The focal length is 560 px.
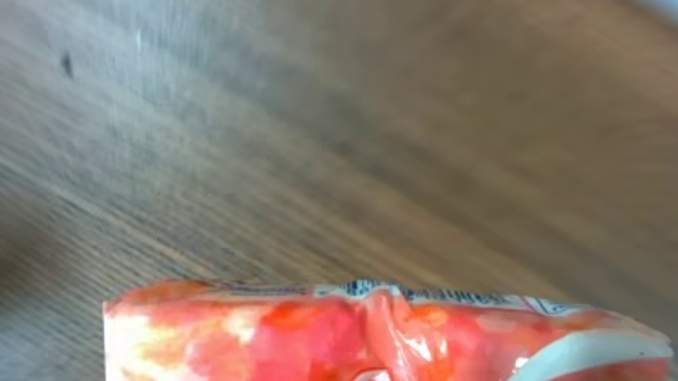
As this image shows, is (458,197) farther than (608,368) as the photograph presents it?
Yes

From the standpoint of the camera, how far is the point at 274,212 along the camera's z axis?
145 millimetres

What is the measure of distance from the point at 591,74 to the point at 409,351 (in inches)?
4.11

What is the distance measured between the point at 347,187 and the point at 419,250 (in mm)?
25

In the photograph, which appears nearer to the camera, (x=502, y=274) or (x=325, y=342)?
(x=325, y=342)

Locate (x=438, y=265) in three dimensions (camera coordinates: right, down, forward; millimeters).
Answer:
(26, 20, 141)

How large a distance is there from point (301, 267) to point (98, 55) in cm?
7.7

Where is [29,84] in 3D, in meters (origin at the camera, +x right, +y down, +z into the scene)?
(-0.081, -0.028, 0.152)

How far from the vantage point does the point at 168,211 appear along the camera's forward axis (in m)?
0.148

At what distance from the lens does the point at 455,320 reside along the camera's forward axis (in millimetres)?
63

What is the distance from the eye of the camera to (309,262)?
5.69 inches

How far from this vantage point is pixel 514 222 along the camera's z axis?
0.456ft

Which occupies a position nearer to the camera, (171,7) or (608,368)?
(608,368)

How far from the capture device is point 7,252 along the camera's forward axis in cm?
15.3

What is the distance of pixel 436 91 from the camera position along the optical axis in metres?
0.141

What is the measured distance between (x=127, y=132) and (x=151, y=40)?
25 mm

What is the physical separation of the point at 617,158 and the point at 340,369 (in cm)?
10.5

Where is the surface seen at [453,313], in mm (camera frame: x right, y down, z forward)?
(14, 15, 64)

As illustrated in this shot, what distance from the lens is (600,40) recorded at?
13.7cm

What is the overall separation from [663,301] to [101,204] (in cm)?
14.9

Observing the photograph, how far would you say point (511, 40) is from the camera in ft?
0.457
